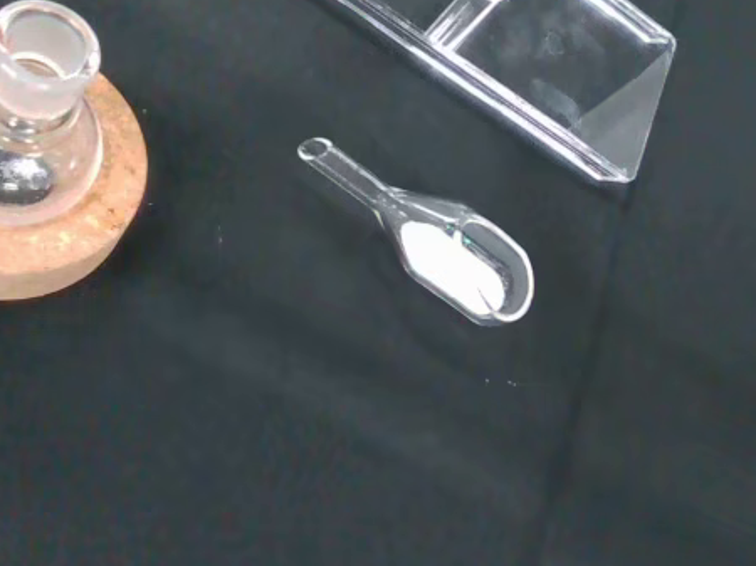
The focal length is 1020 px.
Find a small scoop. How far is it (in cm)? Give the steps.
Location: (457, 254)
Endpoints: (303, 145), (529, 305)
Size in pixels = sqrt((529 - 303)^2 + (305 - 145)^2) = 277 px
True size: about 10.8 cm
Distance = focal length * true size / size in pixels = 1020 * 10.8 / 277 = 39.8 cm
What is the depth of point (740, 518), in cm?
45.0
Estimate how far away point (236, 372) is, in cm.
35.4
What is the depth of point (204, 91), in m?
0.38
